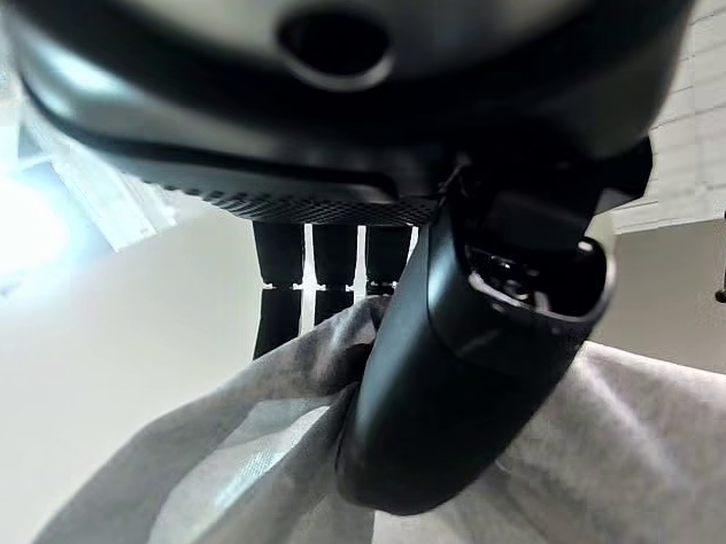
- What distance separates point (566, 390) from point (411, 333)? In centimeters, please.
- Roughly 6.5 centimeters in a straight line.
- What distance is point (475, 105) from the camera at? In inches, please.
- I'd estimate 1.9 inches.
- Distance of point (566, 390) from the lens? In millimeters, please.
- 99 millimeters.
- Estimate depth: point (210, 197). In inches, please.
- 3.1 inches or so.
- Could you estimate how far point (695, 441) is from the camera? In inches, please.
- 3.4 inches or so.
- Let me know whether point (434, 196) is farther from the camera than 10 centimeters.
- nope
